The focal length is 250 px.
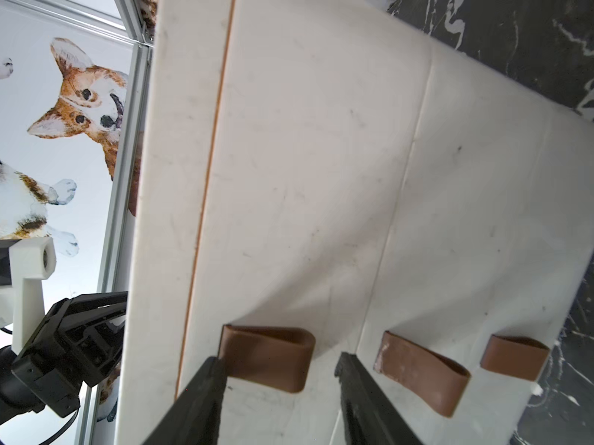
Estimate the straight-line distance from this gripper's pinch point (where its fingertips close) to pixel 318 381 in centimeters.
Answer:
2.1

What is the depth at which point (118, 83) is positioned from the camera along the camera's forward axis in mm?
552

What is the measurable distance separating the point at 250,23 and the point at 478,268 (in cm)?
13.6

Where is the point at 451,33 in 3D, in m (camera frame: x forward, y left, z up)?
(0.285, -0.167, 0.192)

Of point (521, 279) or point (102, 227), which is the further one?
point (102, 227)

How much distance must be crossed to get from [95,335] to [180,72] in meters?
0.254

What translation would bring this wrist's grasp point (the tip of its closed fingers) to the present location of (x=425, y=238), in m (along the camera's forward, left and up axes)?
(0.017, -0.060, 0.045)

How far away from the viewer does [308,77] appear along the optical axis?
0.084 m

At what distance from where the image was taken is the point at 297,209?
0.303ft

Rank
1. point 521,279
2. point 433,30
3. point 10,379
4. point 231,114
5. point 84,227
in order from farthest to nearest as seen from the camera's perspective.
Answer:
point 84,227 → point 433,30 → point 10,379 → point 521,279 → point 231,114

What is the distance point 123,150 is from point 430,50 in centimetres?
63.8

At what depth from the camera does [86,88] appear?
1.743 feet

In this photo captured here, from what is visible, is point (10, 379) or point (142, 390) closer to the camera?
point (142, 390)

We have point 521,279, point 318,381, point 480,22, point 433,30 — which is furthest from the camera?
point 433,30

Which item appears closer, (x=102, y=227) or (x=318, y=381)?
(x=318, y=381)

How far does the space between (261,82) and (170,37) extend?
2.8 centimetres

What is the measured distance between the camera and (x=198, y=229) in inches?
3.34

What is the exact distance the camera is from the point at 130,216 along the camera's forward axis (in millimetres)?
560

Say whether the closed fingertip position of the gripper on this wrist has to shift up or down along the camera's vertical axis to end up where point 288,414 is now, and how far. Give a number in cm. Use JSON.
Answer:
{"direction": "down", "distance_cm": 2.4}

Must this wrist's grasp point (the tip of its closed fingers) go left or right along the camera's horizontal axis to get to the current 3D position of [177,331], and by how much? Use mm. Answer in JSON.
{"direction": "left", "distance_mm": 40}

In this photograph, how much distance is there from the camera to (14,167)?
19.22 inches

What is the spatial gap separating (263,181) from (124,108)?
25.15 inches

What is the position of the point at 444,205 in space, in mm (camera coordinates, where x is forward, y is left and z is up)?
(112, -63, 7)

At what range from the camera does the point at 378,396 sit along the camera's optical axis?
73 millimetres

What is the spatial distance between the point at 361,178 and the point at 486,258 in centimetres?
7.9

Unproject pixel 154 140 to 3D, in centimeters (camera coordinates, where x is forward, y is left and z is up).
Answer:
(7.6, 4.5, 2.4)

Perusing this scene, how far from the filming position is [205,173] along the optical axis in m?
0.082
